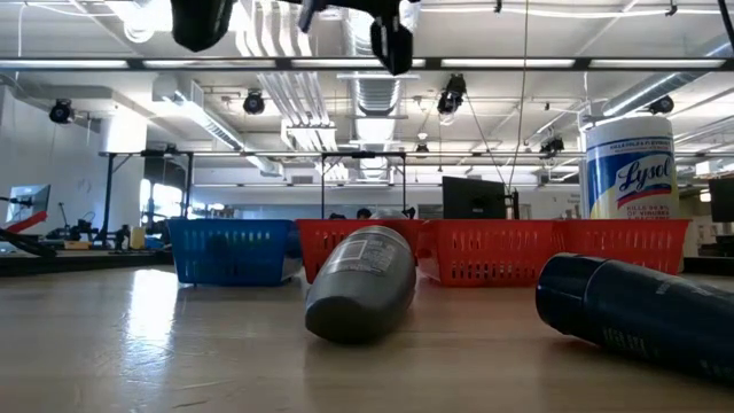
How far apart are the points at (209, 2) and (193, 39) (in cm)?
3.5
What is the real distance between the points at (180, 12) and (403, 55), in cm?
20.1
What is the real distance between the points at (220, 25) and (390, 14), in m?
0.165
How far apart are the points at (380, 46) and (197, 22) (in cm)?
19.3
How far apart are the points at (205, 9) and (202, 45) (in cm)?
3.2
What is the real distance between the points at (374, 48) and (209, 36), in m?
0.173
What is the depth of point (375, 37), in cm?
41.1
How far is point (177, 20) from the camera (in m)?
0.310
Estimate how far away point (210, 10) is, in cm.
32.3
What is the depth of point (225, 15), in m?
0.353
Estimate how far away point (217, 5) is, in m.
0.347
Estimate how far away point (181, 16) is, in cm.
30.3
